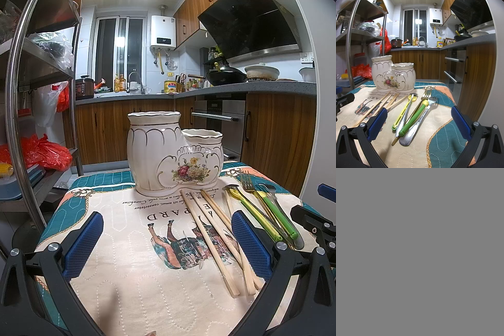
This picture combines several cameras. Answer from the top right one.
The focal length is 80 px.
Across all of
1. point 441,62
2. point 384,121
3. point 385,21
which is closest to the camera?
point 384,121

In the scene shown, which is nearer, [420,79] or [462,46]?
[462,46]

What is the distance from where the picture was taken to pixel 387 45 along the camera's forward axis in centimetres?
133.4

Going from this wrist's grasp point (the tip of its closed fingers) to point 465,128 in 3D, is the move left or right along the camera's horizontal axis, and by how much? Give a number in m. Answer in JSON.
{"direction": "right", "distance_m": 0.047}

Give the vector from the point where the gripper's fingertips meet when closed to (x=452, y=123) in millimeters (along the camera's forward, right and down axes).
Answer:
(13, 66, 43)

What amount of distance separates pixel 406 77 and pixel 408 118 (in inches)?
5.37

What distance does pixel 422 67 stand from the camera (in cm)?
166.0

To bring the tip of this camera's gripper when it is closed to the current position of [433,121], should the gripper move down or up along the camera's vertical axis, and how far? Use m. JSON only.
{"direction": "down", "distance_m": 0.040}

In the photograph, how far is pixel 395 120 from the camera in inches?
6.13

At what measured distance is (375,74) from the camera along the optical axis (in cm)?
24.9

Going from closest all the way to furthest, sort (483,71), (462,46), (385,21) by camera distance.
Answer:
(483,71), (462,46), (385,21)

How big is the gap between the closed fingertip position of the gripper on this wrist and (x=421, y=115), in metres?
0.06

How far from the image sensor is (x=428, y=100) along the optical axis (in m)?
0.23

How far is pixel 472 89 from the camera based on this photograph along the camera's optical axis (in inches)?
19.20

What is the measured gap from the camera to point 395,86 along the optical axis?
10.76 inches

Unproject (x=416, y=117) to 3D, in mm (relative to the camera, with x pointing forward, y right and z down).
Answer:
(159, -7, 71)

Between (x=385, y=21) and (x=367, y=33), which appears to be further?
(x=385, y=21)

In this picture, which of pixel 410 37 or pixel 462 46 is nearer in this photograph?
pixel 462 46

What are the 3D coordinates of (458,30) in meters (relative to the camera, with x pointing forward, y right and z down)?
(1.374, 0.891, -1.234)

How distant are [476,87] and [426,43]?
1811 millimetres

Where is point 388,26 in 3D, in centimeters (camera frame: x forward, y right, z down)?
(151.3, -78.1, -146.1)

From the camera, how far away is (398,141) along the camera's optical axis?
0.346 feet

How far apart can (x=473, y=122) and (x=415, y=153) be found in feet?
0.30

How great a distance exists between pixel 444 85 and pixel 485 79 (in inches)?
10.36

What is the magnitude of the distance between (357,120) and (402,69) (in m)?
0.20

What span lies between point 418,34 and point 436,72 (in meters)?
1.28

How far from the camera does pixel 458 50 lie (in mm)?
691
